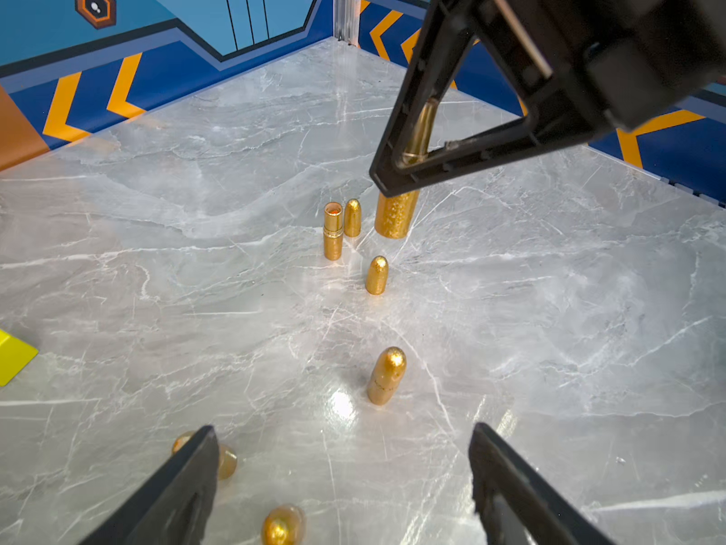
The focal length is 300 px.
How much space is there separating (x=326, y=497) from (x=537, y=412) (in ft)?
0.56

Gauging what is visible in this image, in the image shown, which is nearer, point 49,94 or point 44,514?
point 44,514

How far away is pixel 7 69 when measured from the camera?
1.064ft

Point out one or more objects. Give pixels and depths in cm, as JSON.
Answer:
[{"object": "short gold cap", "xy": [377, 274], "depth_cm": 27.4}, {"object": "capped gold lipstick", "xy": [386, 375], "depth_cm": 19.1}]

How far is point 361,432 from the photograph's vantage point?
226mm

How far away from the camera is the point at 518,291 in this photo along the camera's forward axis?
0.31 m

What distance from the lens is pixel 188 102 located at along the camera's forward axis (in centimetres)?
44.8

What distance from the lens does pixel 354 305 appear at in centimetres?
28.3

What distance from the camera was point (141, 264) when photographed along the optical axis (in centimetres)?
28.6

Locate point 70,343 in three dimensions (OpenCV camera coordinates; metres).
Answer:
(-0.241, 0.055, 0.238)

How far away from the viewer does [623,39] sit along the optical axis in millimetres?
81

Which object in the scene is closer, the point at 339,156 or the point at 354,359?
the point at 354,359

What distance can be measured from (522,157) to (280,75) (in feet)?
1.74

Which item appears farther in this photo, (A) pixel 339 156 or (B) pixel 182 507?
(A) pixel 339 156

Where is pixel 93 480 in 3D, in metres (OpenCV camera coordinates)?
(-0.177, 0.128, 0.193)

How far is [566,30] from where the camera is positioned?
8.7cm

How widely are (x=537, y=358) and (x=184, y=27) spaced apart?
24.31 inches

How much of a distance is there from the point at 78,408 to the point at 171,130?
13.51 inches
